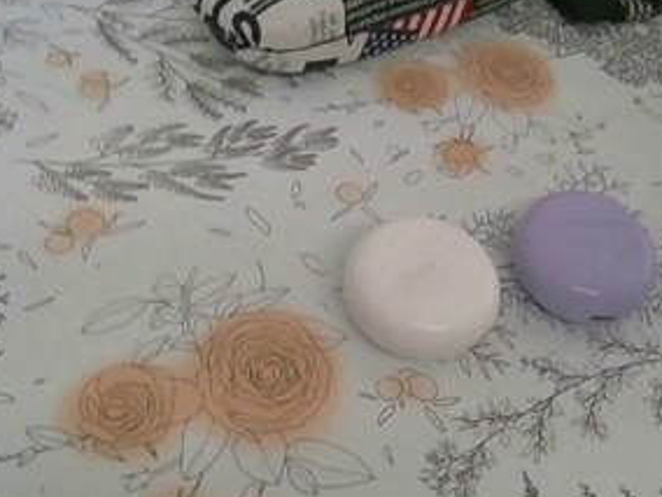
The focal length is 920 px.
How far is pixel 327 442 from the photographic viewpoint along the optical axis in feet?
0.875

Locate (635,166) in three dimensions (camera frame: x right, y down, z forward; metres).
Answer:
(0.119, -0.032, 0.357)

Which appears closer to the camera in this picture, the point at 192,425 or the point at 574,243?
the point at 192,425

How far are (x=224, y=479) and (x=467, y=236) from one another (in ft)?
0.355

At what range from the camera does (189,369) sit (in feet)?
0.899

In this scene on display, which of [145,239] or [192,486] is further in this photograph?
[145,239]

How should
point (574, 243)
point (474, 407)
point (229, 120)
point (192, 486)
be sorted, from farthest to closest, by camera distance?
point (229, 120), point (574, 243), point (474, 407), point (192, 486)

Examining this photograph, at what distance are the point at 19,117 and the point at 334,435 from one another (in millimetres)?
157

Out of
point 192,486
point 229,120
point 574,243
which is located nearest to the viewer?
point 192,486

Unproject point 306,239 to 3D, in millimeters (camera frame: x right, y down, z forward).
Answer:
(-8, -3, 309)

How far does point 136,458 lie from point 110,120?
0.128 meters

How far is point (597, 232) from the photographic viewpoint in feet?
1.004

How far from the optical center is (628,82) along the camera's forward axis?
0.386 meters

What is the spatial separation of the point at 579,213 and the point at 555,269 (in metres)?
0.026

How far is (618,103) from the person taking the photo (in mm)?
377

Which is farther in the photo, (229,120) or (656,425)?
(229,120)

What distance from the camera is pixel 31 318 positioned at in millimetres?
275

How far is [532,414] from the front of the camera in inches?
11.14

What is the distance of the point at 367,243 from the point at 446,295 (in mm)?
30

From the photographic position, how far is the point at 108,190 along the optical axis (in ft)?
1.011

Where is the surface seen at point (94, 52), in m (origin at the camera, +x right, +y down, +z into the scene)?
(-0.088, -0.073, 0.345)

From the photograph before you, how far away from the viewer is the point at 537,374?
11.51 inches

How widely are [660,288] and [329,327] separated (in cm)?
12.2
